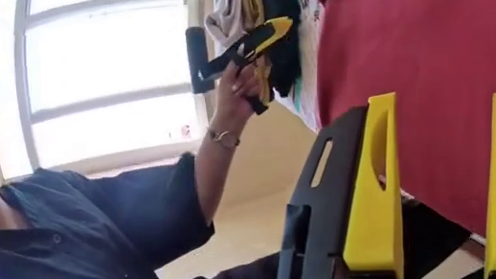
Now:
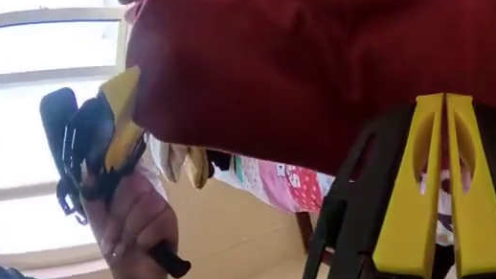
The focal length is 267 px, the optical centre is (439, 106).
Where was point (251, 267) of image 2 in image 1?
[297, 175]
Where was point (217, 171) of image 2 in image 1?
[277, 96]
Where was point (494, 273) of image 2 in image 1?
on the gripper
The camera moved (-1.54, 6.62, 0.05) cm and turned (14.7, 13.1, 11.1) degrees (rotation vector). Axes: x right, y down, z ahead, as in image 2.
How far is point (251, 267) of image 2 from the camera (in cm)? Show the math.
Same point in image 1: (297, 175)
Lens distortion: too large to triangulate
Depth ≈ 105.9 cm
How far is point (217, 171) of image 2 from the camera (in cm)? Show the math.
Same point in image 1: (277, 96)
Lens distortion: too large to triangulate
Depth ≈ 56.0 cm
